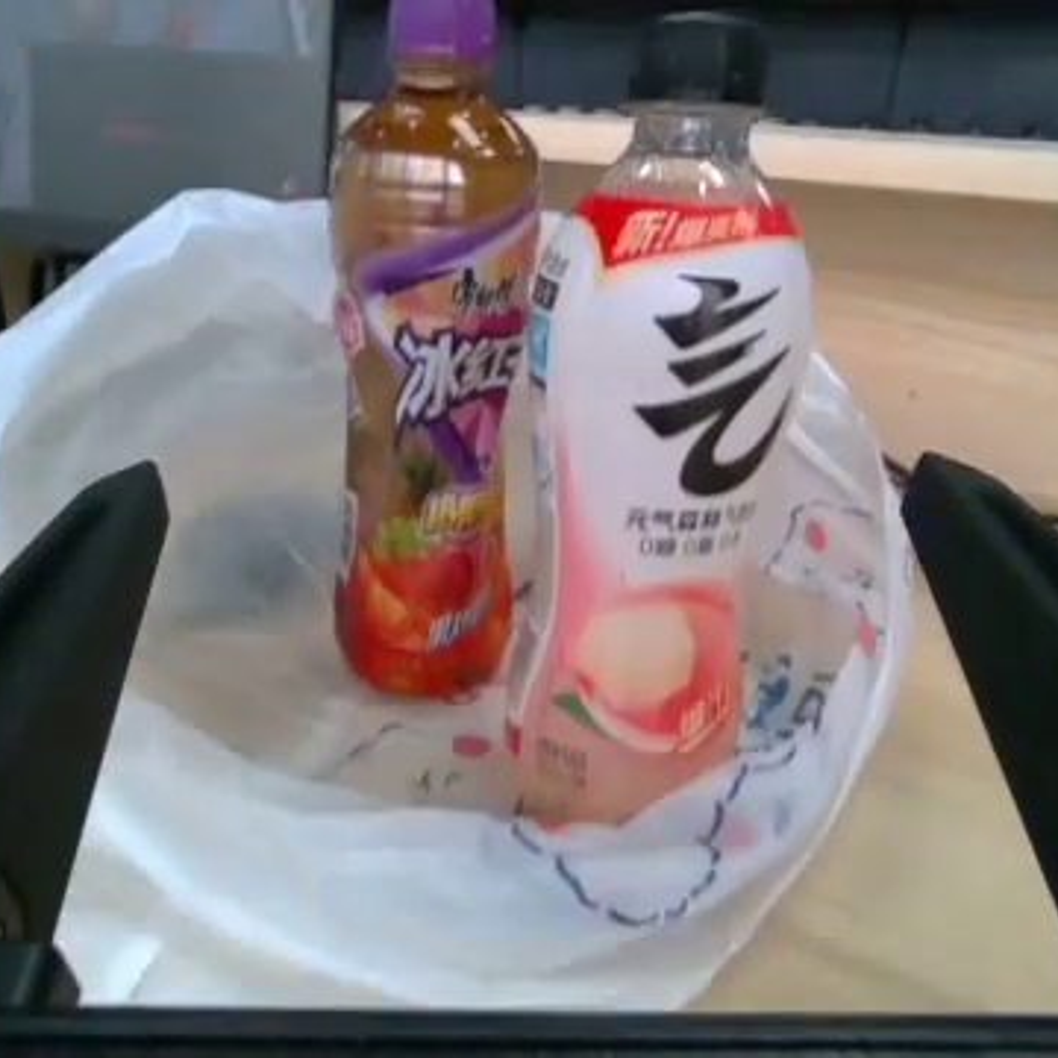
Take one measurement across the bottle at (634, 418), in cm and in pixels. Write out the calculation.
Actual size ≈ 5.8 cm
Endpoints: (537, 413), (783, 427)
Size in the image = √((783 − 537)² + (427 − 413)²) = 246 px
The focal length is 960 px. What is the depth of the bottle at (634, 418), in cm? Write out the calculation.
Depth = focal length × actual size ÷ size in the image = 960 × 5.8 ÷ 246 = 22.6 cm
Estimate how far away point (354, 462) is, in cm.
32.2
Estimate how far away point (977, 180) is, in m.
0.388
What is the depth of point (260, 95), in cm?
50.5
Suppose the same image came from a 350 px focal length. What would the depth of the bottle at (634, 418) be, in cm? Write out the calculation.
Depth = focal length × actual size ÷ size in the image = 350 × 5.8 ÷ 246 = 8.3 cm
